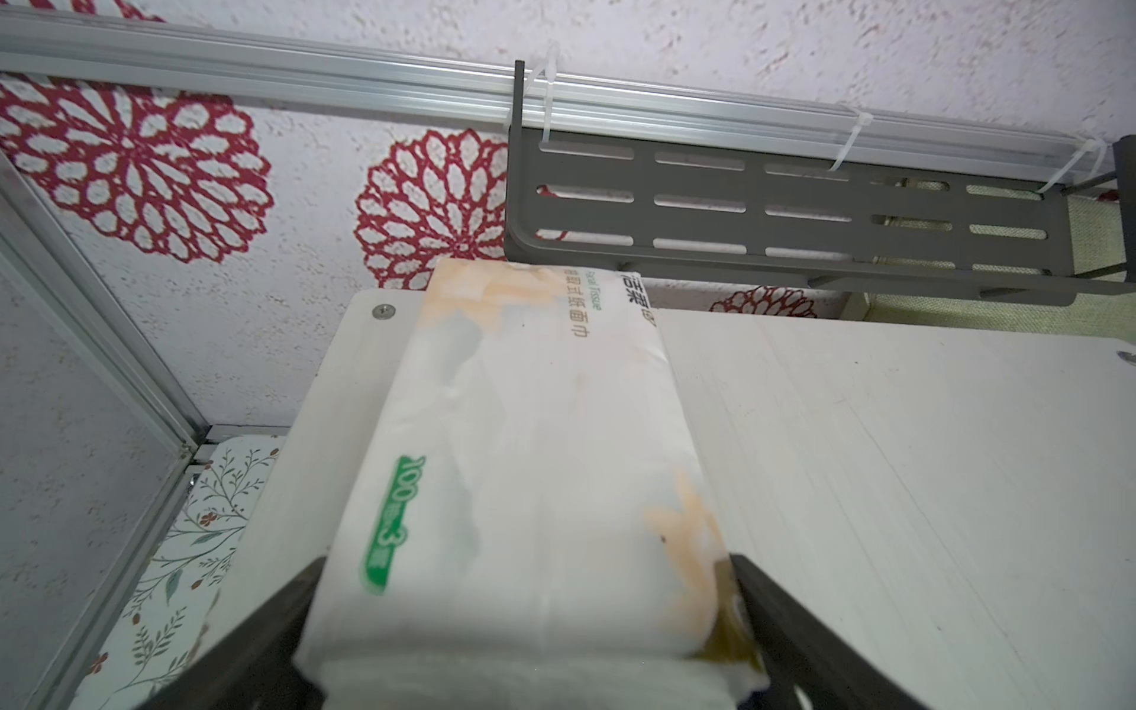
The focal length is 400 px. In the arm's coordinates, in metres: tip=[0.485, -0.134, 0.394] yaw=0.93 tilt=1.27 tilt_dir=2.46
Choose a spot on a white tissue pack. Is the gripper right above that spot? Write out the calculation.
White tissue pack: pixel (528, 431)
Spot straight below the gripper: (540, 576)
Gap right in the image ≈ -0.005 m
Gap up in the image ≈ 0.024 m
Image right, in the arm's axes = (cos(yaw), sin(yaw)) = (cos(0.93), sin(0.93)) = (0.598, 0.802)
Image up, in the arm's axes = (-sin(yaw), cos(yaw)) = (-0.802, 0.598)
Move = gap right * image right + gap up * image up = -0.005 * (0.598, 0.802) + 0.024 * (-0.802, 0.598) = (-0.022, 0.010) m
Target = tip + move = (0.485, -0.134) + (-0.022, 0.010) = (0.463, -0.124) m
Length of the move = sqrt((-0.022)^2 + 0.010^2) = 0.024 m
Lined up (within 0.02 m)? 0.024 >= 0.02, so no
